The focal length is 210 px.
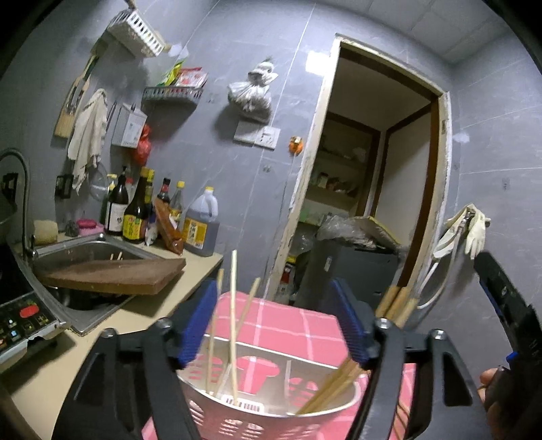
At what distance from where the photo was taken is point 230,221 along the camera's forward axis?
812mm

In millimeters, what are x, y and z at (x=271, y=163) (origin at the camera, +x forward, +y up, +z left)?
(785, 253, 3)

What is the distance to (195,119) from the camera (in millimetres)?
758

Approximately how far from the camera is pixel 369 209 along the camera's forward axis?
1.960 meters

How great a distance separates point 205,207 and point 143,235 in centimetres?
25.5

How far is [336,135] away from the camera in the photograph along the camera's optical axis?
2.006 meters

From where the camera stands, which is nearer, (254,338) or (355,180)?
(254,338)

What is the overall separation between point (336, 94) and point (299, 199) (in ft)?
5.173

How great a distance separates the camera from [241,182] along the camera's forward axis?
2.602 feet

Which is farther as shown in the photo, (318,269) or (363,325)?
(318,269)

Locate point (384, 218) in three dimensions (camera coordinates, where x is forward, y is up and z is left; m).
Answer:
(1.644, 0.088, -0.991)

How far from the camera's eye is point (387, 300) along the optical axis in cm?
16.6

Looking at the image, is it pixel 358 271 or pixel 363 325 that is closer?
pixel 363 325

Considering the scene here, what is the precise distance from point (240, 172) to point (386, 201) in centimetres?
145.8

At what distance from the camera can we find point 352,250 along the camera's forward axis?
119.3 cm

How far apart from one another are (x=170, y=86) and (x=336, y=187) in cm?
180.7

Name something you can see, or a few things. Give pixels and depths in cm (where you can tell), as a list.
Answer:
- wooden cutting board [112,276]: 32.6 cm
- cooker panel [24,318]
- steel sink [85,250]
- open doorway [366,210]: 197.5 cm
- pink checked cloth [288,322]: 43.5 cm

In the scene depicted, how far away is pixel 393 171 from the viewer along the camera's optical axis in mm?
1618
